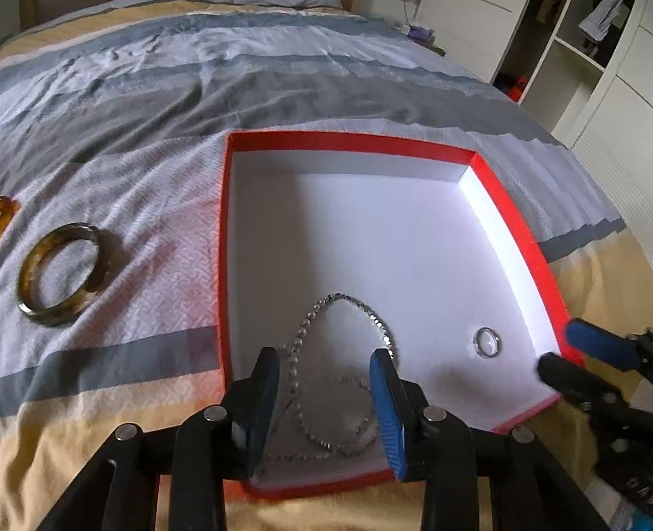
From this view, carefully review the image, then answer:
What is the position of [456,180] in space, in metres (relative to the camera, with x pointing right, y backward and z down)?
(0.120, -0.253, -0.079)

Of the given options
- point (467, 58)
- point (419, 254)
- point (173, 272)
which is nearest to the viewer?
point (173, 272)

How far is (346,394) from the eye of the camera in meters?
0.142

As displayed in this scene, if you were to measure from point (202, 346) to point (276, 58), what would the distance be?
44.9cm

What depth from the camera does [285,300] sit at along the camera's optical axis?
0.164m

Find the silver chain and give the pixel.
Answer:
(342,337)

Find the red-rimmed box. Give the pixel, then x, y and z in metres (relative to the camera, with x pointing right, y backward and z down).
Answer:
(504, 200), at (0.140, -0.205, -0.053)

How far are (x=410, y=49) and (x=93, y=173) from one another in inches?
30.85

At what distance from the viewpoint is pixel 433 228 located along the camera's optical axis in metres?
0.219

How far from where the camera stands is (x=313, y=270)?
178 millimetres

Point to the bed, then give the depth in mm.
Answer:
[131, 107], 258 mm

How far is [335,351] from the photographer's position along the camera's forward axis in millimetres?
154

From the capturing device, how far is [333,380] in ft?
0.477

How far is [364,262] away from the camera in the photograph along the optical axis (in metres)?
0.189

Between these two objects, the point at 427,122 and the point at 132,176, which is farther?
the point at 427,122

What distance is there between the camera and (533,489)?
0.042m

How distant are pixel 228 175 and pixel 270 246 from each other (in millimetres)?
51

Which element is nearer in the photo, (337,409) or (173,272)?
(337,409)

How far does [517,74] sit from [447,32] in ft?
1.544

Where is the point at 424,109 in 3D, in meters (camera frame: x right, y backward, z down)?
(0.130, -0.349, -0.208)
